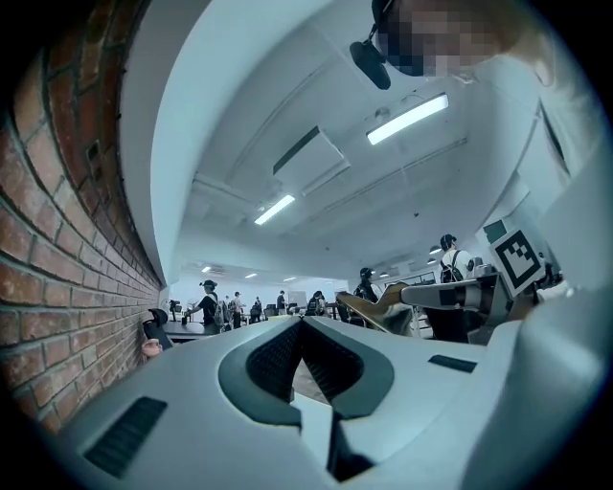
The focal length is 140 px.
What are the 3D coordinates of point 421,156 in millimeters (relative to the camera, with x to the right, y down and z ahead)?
(2353, -1787, 2189)

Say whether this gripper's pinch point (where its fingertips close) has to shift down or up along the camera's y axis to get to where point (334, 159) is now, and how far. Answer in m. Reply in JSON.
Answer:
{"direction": "up", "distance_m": 1.216}

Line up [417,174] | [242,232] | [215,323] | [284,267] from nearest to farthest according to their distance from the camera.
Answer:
[215,323]
[417,174]
[242,232]
[284,267]

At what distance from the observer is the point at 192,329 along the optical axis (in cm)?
157.4

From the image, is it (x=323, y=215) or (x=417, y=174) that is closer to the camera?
(x=417, y=174)

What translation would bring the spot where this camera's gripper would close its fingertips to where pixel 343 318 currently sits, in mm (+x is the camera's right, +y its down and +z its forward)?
(781, 1475, 2655)

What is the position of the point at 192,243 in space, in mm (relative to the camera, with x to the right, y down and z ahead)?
(-2539, -25, 2807)

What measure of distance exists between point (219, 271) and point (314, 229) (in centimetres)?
379.1

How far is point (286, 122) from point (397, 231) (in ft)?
16.57

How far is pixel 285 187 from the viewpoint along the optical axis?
2.20 metres

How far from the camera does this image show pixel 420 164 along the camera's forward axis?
7.641ft

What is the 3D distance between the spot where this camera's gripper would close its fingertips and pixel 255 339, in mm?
56

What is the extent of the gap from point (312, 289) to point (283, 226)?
2589 mm

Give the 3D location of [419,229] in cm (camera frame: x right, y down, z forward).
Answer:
(420.5, -57.4, 454.9)

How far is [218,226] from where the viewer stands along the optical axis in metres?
3.35

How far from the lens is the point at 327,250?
5.73 m

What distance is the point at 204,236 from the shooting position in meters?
3.04

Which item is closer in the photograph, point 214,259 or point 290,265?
point 214,259

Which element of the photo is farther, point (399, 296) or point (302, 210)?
point (302, 210)

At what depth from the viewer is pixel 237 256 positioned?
3540mm

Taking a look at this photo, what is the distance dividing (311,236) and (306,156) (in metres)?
3.40

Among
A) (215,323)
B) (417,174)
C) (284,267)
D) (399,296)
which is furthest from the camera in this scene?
(284,267)

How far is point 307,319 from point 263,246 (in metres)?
4.21

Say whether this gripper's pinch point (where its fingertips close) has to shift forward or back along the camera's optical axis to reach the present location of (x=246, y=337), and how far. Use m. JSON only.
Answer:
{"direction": "back", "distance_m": 0.042}

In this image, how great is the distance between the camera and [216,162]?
1.90m

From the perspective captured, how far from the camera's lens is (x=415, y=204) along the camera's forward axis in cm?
351.7

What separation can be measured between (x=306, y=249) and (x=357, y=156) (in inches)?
136.26
